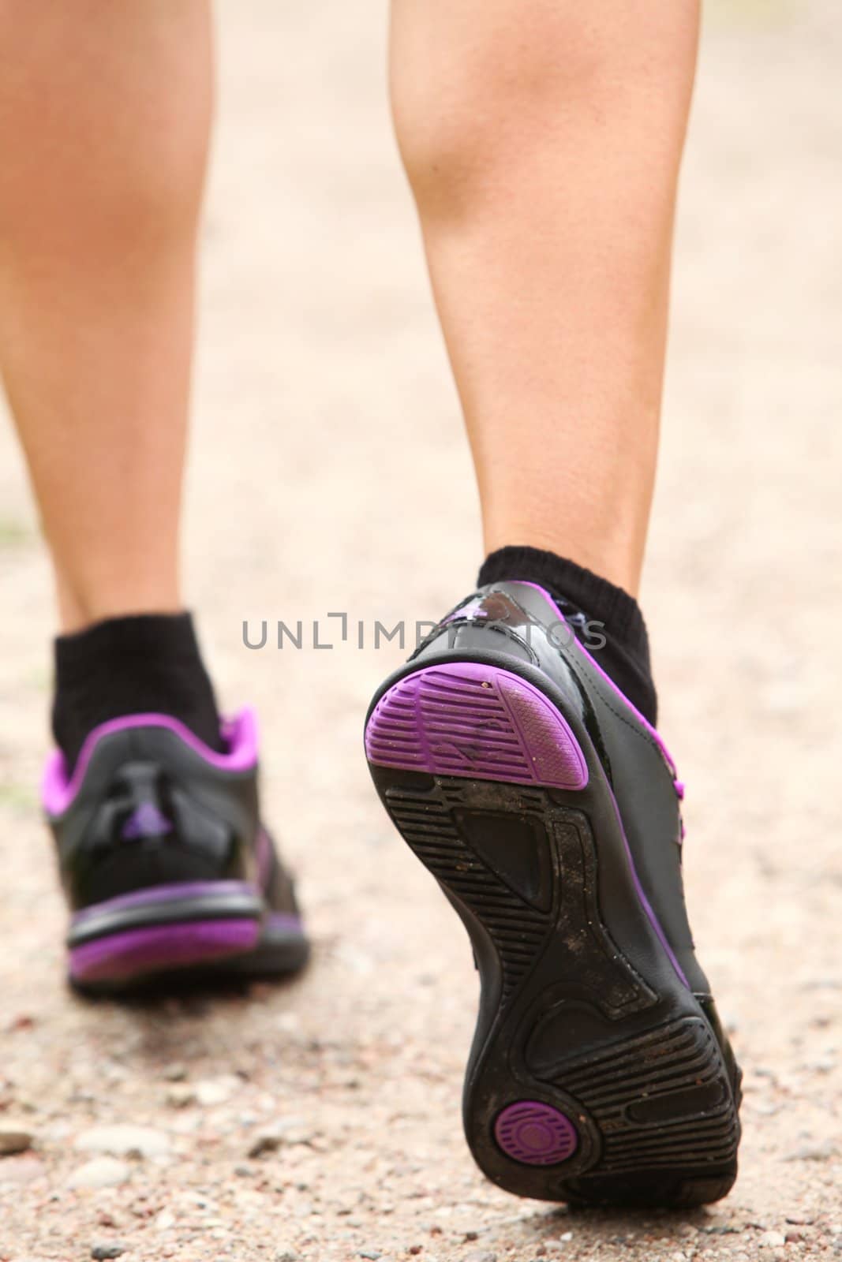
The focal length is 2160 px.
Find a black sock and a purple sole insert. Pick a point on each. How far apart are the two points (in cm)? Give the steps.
Black sock: pixel (595, 609), depth ~ 77.1 cm
Purple sole insert: pixel (475, 727), depth ~ 71.4 cm
Gap across the image ~ 5.9 cm
Depth gap = 77.1 - 71.4 = 5.7 cm
Distance = sqrt(gap across the image**2 + depth gap**2) = sqrt(5.9**2 + 5.7**2) = 8.2 cm
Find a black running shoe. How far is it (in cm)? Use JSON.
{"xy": [563, 912], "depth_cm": 73.9}
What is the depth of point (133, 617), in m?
1.033
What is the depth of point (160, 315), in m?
1.037
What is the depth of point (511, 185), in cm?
77.8
